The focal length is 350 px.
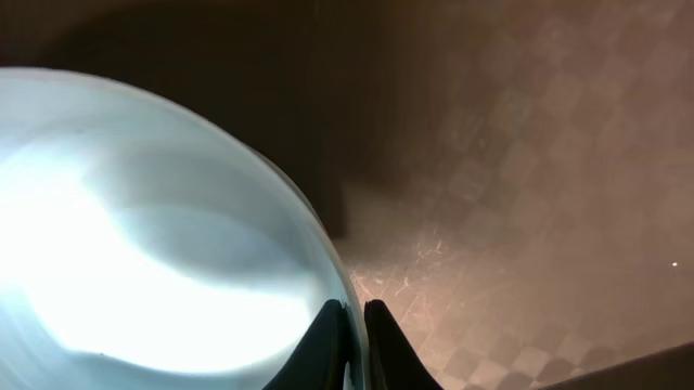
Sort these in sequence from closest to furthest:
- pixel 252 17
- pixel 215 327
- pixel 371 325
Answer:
pixel 371 325 → pixel 252 17 → pixel 215 327

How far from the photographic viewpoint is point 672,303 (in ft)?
0.432

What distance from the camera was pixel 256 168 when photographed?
110 millimetres

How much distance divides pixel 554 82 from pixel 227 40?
10.1 centimetres

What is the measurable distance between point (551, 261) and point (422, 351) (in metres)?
0.057

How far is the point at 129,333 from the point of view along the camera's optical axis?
4.74 inches

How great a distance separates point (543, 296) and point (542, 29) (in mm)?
91

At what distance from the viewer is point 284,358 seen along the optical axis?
0.122 meters

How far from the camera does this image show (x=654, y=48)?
10.9 cm

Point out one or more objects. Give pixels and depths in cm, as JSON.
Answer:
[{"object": "light blue bowl", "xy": [142, 226], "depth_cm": 11.2}]

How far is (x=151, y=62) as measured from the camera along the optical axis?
0.101m

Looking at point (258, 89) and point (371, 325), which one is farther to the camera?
point (258, 89)

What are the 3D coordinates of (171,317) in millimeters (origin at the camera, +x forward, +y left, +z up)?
(120, 61, -42)

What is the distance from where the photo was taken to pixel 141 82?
0.336 feet

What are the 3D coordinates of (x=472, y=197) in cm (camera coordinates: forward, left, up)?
(11.7, -4.1, -0.1)

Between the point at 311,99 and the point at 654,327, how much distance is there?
6.05 inches

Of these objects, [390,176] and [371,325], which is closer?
[371,325]

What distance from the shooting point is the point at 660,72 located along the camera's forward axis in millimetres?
111
